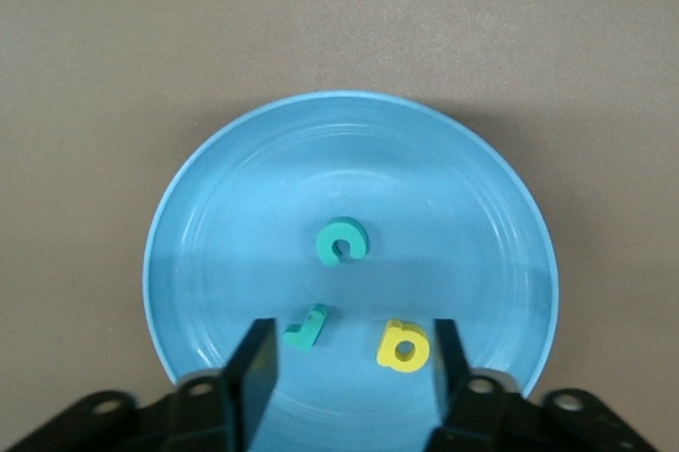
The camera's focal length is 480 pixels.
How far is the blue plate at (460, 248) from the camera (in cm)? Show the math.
Actual size ≈ 19.4 cm
Opposite edges: (144, 271), (555, 271)
Size in pixels = 555 − 144 = 411 px
Depth = focal length × actual size / size in pixels = 480 × 19.4 / 411 = 22.7 cm
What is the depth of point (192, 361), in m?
0.242
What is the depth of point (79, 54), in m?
0.241
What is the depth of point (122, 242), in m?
0.256
